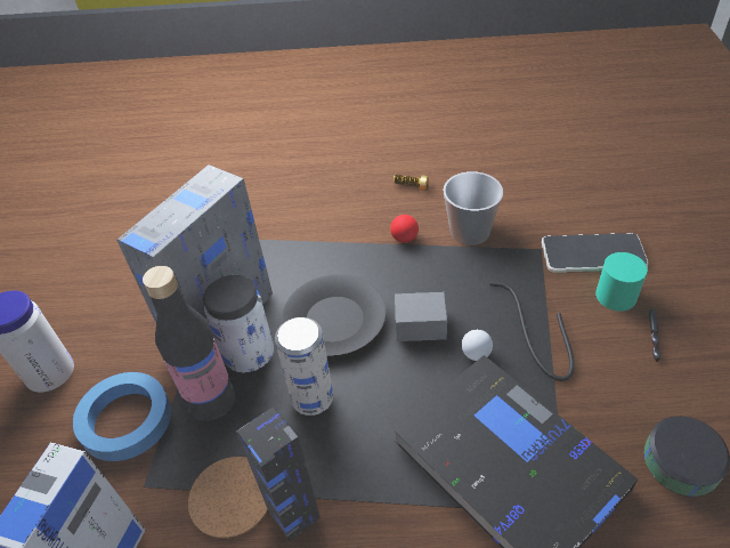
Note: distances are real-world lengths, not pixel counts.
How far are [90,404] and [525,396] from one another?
1.734 feet

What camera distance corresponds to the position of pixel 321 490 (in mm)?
757

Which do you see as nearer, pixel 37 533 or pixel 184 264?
pixel 37 533

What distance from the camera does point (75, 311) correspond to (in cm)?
96.7

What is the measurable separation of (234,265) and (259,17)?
0.743 meters

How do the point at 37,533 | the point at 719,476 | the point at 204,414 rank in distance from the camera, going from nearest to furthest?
the point at 37,533 < the point at 719,476 < the point at 204,414

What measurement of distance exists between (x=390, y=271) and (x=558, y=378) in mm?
289

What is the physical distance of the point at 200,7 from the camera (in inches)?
53.79

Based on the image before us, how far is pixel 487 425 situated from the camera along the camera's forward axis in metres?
0.769

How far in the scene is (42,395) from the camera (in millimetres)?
872

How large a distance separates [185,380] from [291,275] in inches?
10.59

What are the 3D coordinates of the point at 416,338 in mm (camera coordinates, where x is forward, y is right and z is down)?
(886, 70, 86)

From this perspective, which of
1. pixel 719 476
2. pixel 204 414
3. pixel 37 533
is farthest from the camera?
pixel 204 414

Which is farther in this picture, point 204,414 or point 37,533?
point 204,414

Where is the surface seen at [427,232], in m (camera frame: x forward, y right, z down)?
(1.032, 0.097, -0.065)

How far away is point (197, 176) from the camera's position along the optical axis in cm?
81.4

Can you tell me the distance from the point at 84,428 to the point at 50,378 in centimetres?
9.7

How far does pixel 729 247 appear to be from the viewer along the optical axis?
0.971 metres

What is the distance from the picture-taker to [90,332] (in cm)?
93.8

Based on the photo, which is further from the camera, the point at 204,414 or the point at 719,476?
the point at 204,414

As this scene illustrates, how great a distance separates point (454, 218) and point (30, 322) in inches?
22.42

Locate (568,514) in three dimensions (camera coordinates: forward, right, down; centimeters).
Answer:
(69.2, 21.4, 25.3)

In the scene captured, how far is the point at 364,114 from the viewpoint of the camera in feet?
4.125
